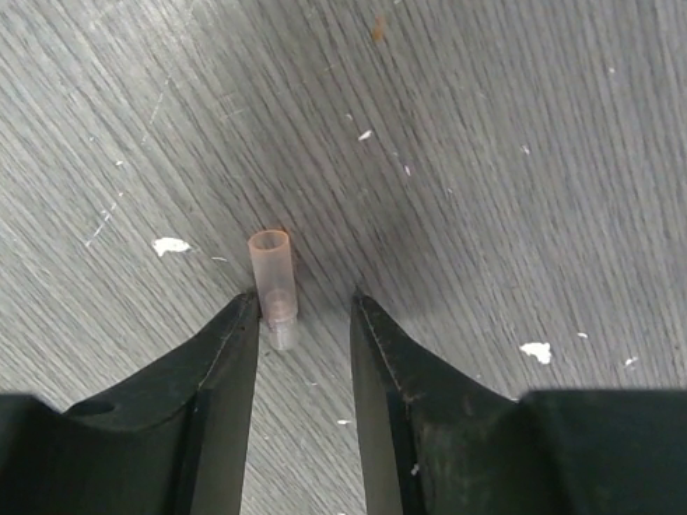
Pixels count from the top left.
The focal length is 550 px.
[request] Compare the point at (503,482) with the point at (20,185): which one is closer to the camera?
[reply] point at (503,482)
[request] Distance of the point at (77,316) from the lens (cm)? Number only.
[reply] 15.2
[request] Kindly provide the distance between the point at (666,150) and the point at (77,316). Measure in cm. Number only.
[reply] 15.7
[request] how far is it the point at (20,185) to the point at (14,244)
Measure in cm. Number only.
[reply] 1.8
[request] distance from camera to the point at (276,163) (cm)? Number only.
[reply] 12.8
